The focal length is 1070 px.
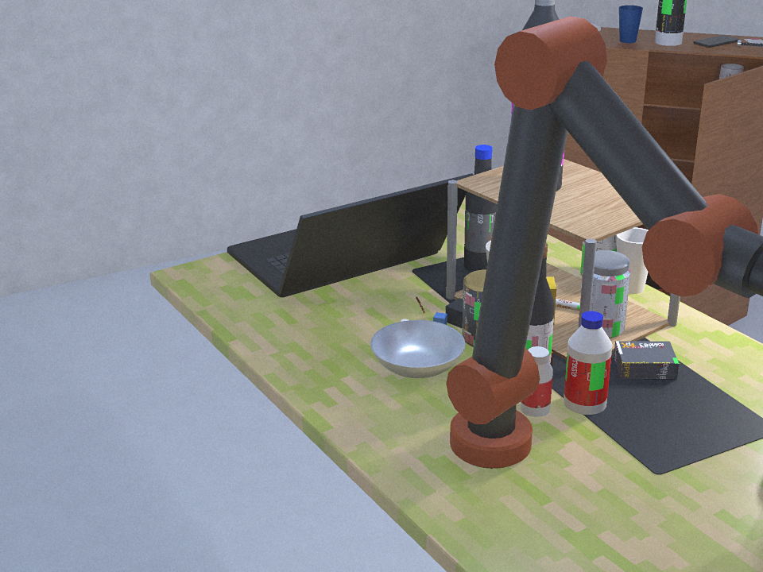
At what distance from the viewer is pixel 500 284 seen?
1.317 meters

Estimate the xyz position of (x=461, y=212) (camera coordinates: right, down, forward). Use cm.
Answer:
(16.6, -15.3, 221.4)

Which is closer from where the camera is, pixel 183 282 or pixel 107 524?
pixel 183 282

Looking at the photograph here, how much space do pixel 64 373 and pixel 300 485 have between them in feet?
3.270

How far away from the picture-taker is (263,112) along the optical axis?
4113 millimetres

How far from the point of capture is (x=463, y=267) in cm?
198.0

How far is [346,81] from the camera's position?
166.11 inches

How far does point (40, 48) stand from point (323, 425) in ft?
8.468

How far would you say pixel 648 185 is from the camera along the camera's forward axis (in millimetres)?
1128

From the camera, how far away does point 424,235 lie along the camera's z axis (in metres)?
1.957

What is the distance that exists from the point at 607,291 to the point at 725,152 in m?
1.783

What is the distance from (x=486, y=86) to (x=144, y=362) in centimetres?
194.0

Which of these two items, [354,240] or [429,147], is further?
[429,147]

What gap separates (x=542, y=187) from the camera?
1241 mm

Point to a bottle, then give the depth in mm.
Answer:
[588, 366], 1506 mm

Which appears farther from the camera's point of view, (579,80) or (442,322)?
(442,322)

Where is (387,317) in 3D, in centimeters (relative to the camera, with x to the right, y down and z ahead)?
(1.0, 5.3, 181.5)

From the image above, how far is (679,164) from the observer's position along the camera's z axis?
3.839 meters
